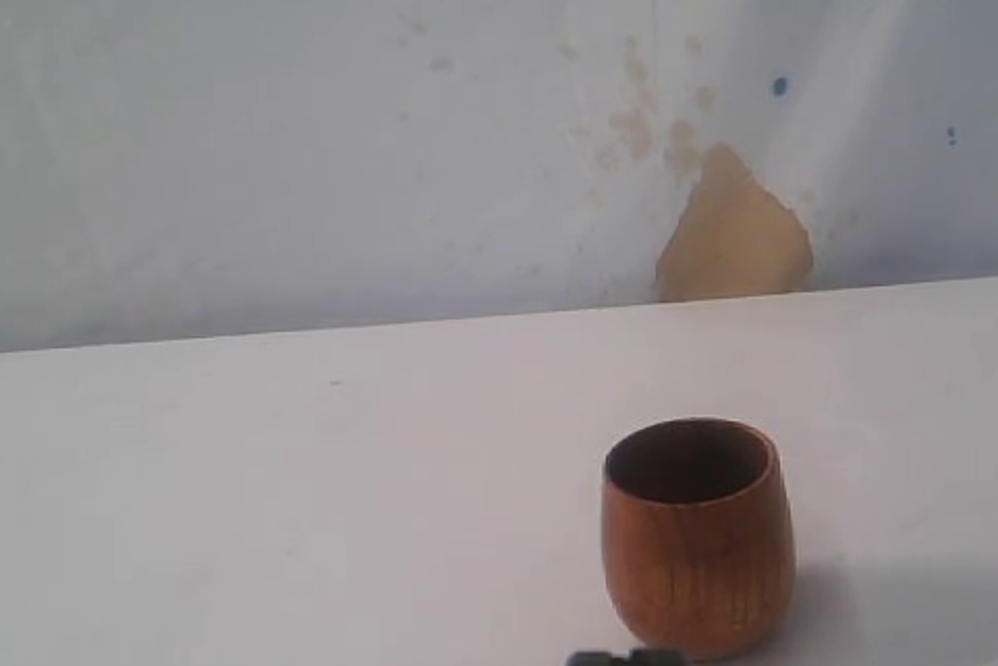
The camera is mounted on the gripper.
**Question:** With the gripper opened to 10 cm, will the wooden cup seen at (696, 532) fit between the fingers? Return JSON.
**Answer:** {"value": true}

